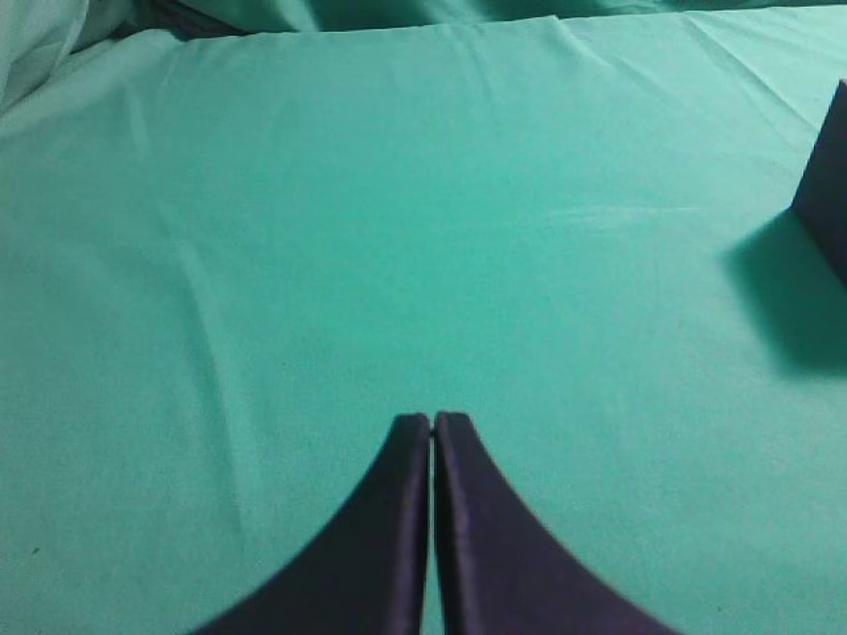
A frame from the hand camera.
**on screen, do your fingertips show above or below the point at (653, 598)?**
above

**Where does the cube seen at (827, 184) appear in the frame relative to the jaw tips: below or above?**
above

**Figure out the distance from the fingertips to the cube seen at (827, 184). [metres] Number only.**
0.329

